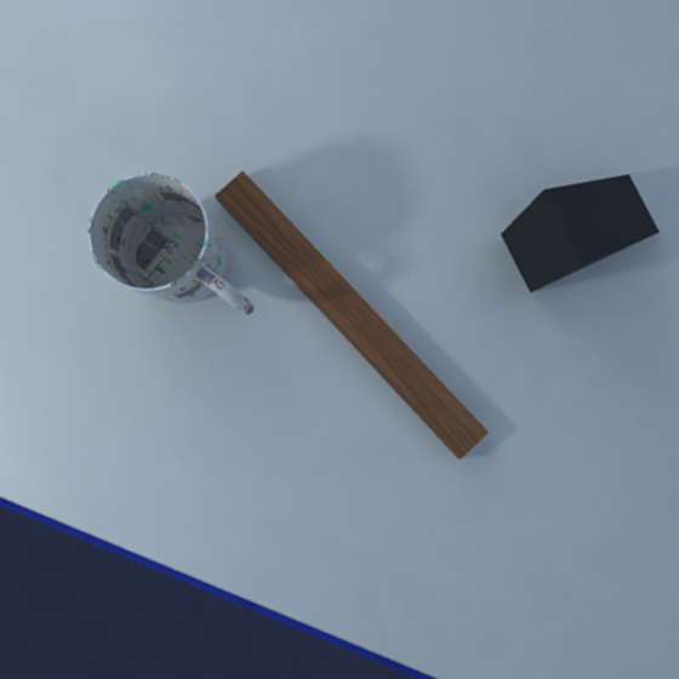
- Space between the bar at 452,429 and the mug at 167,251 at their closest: 0.015 meters
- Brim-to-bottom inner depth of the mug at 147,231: 0.078 meters
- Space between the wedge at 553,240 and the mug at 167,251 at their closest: 0.194 meters
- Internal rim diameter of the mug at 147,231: 0.074 meters
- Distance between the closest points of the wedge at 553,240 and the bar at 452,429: 0.098 meters
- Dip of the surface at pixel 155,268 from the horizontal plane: 0 degrees
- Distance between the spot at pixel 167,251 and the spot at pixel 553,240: 0.281 meters
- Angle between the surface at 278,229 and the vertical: 90 degrees
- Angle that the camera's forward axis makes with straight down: 5 degrees
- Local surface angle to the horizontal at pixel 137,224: 87 degrees
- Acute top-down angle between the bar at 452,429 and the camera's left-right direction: 47 degrees
